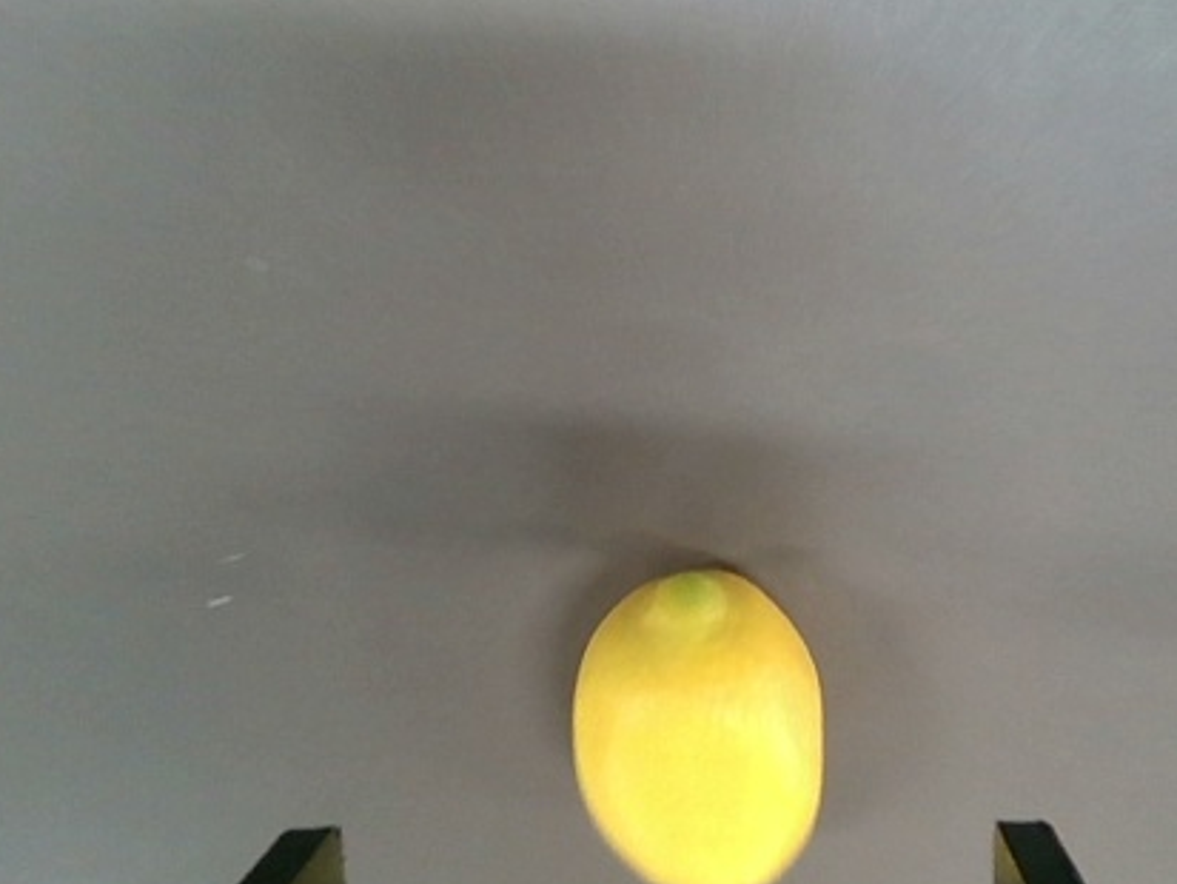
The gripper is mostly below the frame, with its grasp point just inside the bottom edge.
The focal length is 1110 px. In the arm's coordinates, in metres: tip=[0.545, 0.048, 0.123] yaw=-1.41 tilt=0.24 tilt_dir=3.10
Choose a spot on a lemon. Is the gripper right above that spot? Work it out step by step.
Lemon: at (699, 705)
Going straight down, the gripper lands at: (720, 488)
Offset right in the picture ≈ -0.002 m
Offset up in the picture ≈ -0.033 m
Picture right, in the arm's axes = (cos(yaw), sin(yaw)) = (cos(-1.41), sin(-1.41)) = (0.160, -0.987)
Picture up, in the arm's axes = (-sin(yaw), cos(yaw)) = (0.987, 0.160)
Move = offset right * picture right + offset up * picture up = -0.002 * (0.160, -0.987) + (-0.033) * (0.987, 0.160) = (-0.033, -0.003) m
Goal = tip + move = (0.545, 0.048) + (-0.033, -0.003) = (0.512, 0.045) m
Distance to move = sqrt((-0.033)^2 + (-0.003)^2) = 0.033 m
Lined up (within 0.02 m)? 0.033 >= 0.02, so no
